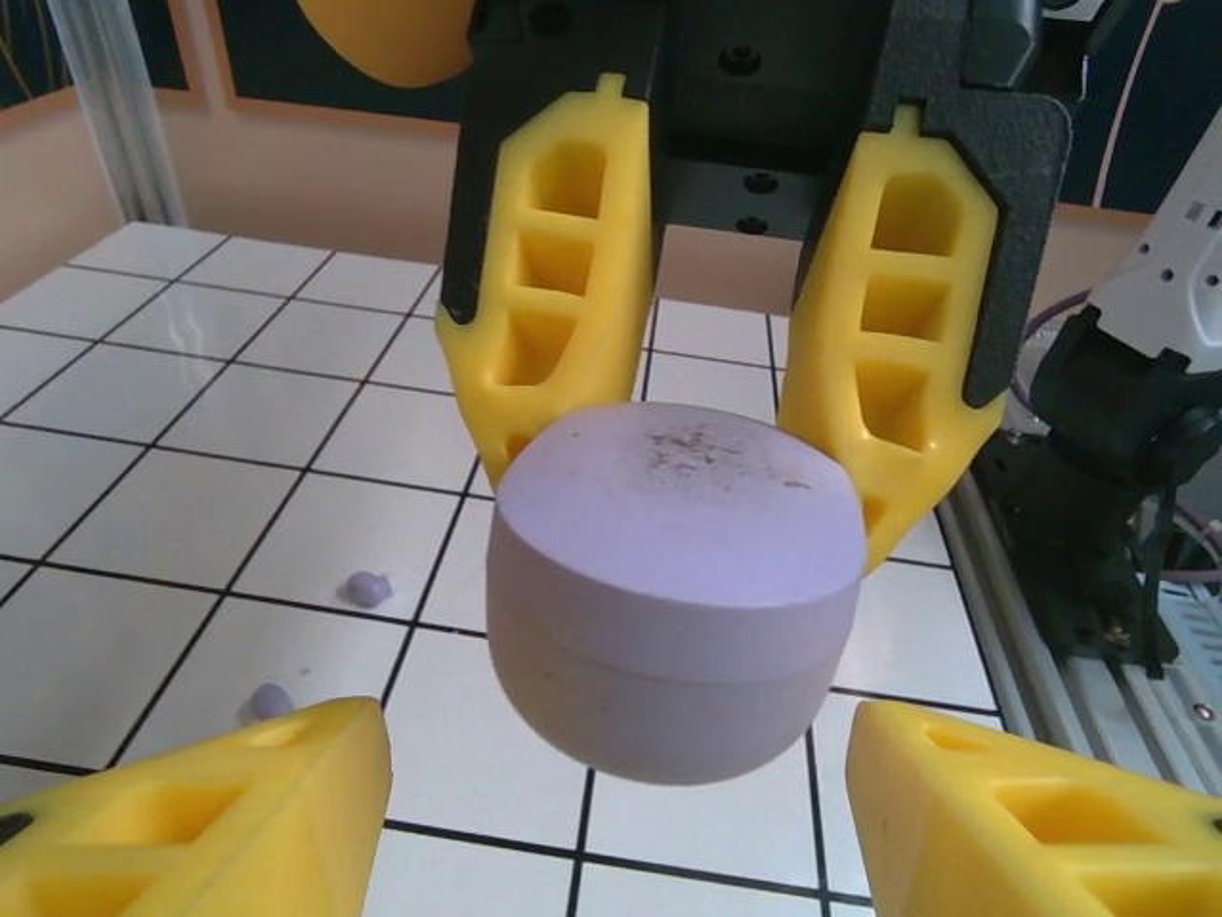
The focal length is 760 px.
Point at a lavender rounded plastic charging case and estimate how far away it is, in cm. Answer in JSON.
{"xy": [676, 545], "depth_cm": 7.0}
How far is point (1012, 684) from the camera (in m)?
0.39
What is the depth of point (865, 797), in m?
0.09
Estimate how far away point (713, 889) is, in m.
0.30
